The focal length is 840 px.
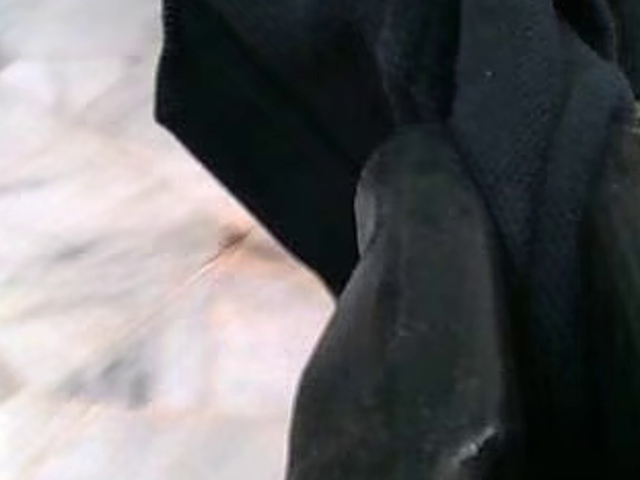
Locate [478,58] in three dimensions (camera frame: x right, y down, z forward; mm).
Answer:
(16, -18, 79)

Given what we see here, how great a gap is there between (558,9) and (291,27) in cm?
3.5

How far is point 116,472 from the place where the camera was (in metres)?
0.845

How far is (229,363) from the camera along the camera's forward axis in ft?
2.960

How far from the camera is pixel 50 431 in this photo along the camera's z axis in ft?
2.904

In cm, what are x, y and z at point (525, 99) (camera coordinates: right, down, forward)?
(1.9, -1.3, 7.3)

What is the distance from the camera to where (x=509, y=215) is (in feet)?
0.218

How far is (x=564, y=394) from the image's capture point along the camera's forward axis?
6.1 cm

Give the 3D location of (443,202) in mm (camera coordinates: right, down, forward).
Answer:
(10, -3, 67)

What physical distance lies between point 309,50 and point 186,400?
2.650 ft

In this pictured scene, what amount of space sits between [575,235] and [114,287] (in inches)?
37.84

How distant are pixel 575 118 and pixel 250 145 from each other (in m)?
0.070

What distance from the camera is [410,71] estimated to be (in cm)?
8.9

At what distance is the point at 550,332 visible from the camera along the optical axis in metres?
0.062

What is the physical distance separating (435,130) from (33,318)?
95.9 cm

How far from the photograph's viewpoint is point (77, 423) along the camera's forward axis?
88.5cm

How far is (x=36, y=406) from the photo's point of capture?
0.905m
